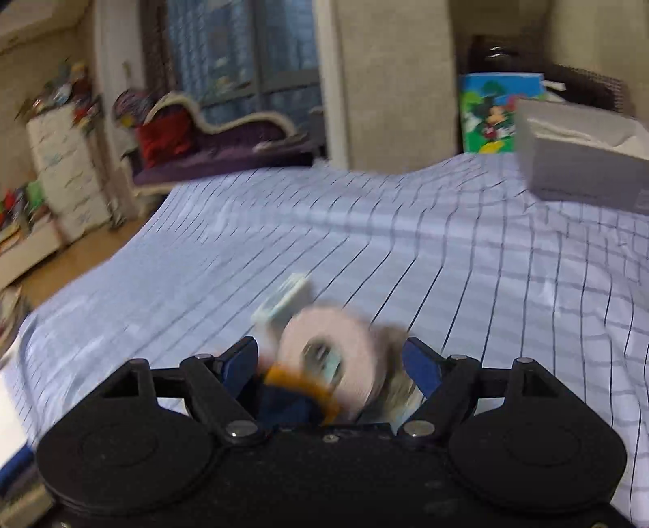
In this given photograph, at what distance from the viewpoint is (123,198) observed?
203.0cm

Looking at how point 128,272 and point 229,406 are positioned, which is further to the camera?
point 128,272

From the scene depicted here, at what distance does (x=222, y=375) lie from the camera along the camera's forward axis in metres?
0.10

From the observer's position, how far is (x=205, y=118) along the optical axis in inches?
80.56

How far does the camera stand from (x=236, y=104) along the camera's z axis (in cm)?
198.1

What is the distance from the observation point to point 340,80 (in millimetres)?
772

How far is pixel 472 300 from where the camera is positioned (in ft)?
1.05

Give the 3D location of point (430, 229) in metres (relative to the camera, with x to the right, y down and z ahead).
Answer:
(0.134, -0.051, 0.399)

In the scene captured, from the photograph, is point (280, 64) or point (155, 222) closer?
point (155, 222)

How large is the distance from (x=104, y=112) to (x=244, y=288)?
246.4cm

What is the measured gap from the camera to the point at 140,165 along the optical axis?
73.34 inches

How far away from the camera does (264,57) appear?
175.6 centimetres

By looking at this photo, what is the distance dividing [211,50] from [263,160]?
1.47 metres

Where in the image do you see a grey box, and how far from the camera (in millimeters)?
[580,159], 328 millimeters

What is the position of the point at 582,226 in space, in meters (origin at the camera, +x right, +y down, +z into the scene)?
(0.393, -0.064, 0.355)

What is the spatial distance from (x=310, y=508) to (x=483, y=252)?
0.38m

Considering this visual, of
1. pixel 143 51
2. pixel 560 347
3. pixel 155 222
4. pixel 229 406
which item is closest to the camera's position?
pixel 229 406

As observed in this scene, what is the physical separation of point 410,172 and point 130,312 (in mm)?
760
